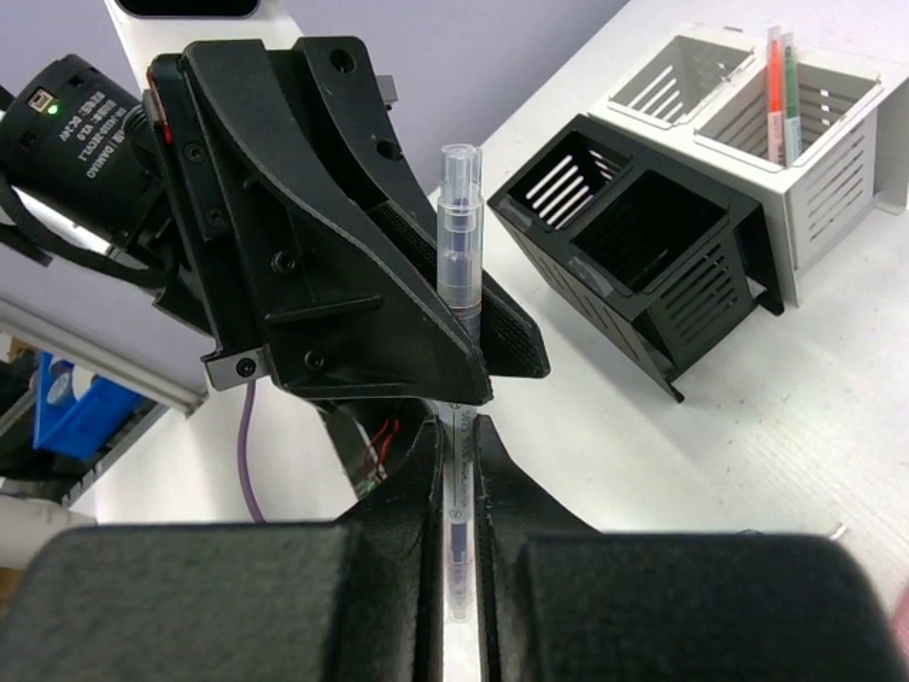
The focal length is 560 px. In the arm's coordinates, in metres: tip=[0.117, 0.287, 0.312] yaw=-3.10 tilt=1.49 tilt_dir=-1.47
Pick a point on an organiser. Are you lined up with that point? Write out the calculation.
Organiser: pixel (658, 252)
Spot straight below the gripper: (460, 416)
Error right in the image ≈ 0.029 m
Error up in the image ≈ 0.250 m
Image right, in the arm's axes = (cos(yaw), sin(yaw)) = (cos(-3.10), sin(-3.10)) = (-0.999, -0.042)
Image up, in the arm's axes = (-sin(yaw), cos(yaw)) = (0.042, -0.999)
Move = error right × image right + error up × image up = 0.029 × (-0.999, -0.042) + 0.250 × (0.042, -0.999) = (-0.018, -0.251) m
New position = tip + move = (0.117, 0.287) + (-0.018, -0.251) = (0.099, 0.036) m
Length of the move = √((-0.018)² + (-0.251)²) = 0.252 m
Lined up (within 0.02 m)? 0.252 ≥ 0.02, so no
